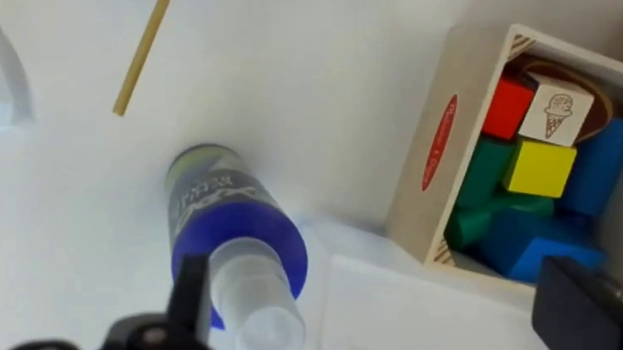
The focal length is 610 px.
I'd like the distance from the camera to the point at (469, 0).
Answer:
I'd say 38.7 centimetres.
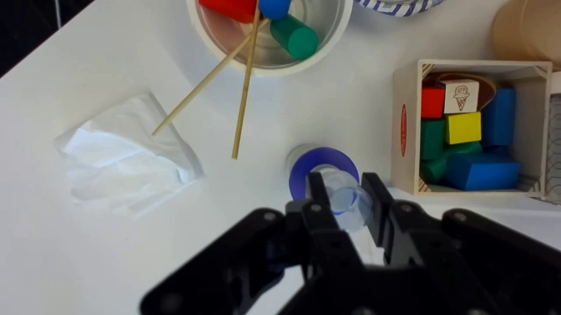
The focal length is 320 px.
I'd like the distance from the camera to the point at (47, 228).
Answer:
I'd say 37.3 centimetres.
